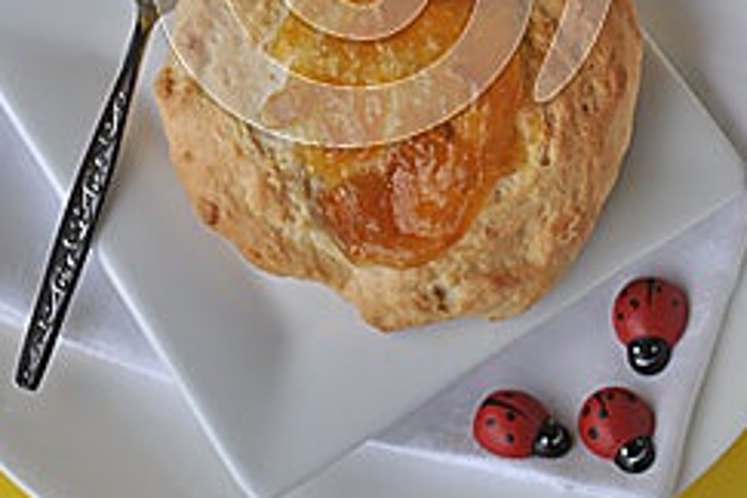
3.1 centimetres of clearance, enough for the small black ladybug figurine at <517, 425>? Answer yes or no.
yes
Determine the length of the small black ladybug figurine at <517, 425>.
approx. 2 centimetres
